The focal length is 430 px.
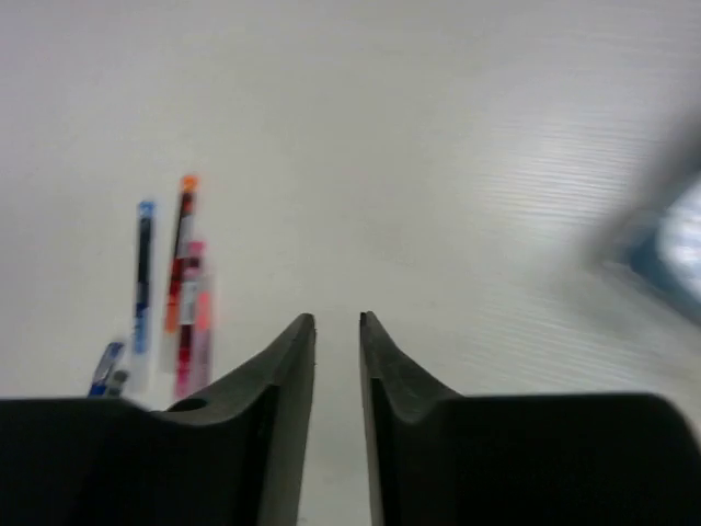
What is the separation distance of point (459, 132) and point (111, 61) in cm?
27.9

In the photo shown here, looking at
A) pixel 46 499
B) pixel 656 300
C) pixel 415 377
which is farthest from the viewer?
pixel 656 300

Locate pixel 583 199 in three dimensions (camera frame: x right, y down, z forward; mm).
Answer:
(131, -37, 243)

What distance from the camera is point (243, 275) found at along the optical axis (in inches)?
11.84

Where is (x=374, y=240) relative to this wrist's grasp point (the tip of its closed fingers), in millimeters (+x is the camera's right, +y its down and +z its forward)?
(19, -35, 127)

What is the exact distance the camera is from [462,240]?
0.261 metres

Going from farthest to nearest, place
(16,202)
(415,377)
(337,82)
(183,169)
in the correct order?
(16,202), (183,169), (337,82), (415,377)

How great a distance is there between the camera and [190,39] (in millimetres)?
319

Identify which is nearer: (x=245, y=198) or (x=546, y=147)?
(x=546, y=147)

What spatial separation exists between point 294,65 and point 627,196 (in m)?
0.224

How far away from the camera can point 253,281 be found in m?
0.299

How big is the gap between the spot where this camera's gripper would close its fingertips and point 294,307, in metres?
0.145

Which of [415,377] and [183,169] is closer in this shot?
[415,377]

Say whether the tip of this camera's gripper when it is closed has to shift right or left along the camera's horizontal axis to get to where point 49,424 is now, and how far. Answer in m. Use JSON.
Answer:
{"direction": "left", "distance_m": 0.018}

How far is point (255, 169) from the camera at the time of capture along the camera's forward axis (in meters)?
0.301

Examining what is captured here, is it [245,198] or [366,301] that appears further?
[245,198]

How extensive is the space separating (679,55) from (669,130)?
0.041 metres

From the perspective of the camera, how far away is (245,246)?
11.85 inches

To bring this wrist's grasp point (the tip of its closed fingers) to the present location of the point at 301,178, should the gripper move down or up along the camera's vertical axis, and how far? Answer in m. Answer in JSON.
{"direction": "up", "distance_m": 0.078}

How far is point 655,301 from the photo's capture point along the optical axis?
0.232 metres

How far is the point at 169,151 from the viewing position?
0.321 metres

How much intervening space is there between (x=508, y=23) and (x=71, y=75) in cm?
33.7

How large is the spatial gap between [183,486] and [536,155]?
257 mm

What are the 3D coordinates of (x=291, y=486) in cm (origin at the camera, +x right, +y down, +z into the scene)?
(-1.2, 4.5, 8.8)

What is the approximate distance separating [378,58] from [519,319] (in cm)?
18.6

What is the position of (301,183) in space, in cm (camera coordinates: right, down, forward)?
(-3.4, -5.5, 29.1)

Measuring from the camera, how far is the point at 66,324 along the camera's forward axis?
13.54 inches
